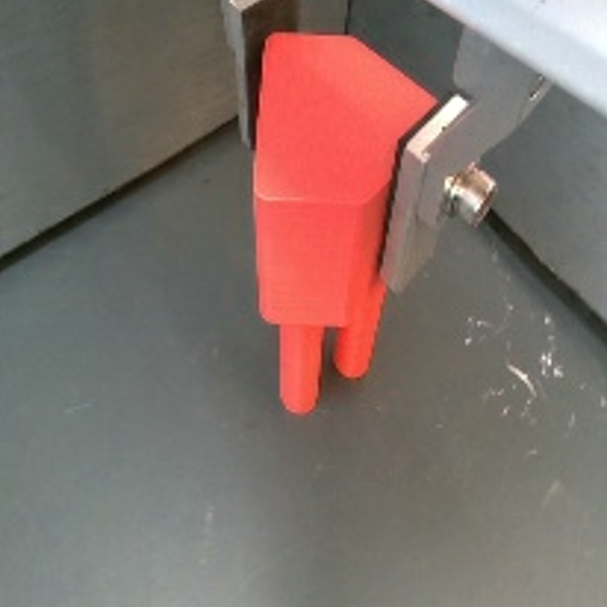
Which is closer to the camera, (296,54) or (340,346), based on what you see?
(296,54)

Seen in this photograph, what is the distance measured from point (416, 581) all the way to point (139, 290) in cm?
15.0

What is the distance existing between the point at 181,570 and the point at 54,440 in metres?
0.066

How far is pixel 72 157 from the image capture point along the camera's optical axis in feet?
0.726

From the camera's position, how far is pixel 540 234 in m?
0.220

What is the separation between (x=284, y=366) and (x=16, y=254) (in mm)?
145

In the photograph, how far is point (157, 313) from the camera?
0.211 meters

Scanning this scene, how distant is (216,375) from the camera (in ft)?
0.654

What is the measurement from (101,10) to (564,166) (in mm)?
229

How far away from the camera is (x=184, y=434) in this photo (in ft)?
0.616

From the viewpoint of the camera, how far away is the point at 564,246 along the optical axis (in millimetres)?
214

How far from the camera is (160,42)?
0.234 m

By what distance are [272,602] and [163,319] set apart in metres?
0.102

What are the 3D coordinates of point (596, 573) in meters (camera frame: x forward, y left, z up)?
(0.171, -0.107, -0.074)

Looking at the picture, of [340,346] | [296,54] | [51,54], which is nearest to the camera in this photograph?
[296,54]

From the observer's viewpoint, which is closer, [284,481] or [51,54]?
[284,481]

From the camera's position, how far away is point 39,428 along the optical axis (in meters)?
0.186

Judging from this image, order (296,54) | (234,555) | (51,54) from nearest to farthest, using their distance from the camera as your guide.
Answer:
(296,54), (234,555), (51,54)

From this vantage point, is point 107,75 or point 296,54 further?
point 107,75

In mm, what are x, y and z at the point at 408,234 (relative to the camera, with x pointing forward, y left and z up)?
(133, -30, 15)

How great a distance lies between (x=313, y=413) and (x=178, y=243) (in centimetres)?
9.5

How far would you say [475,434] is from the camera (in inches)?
7.57

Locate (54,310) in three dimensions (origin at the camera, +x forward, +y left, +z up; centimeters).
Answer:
(21.0, 11.4, -0.2)
